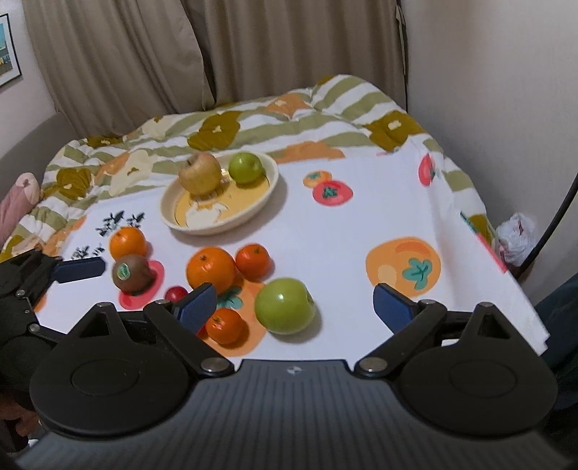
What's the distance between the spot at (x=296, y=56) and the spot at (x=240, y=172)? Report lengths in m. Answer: I'd say 1.135 m.
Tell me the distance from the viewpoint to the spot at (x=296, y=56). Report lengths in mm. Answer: The depth is 1224 mm.
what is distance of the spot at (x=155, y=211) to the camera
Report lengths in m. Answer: Somewhere near 0.446 m.
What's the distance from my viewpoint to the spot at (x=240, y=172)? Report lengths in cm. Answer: It's roughly 41.3 cm from the lens.
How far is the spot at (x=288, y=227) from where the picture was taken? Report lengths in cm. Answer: That's 36.1 cm.
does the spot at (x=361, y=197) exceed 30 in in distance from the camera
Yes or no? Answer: no
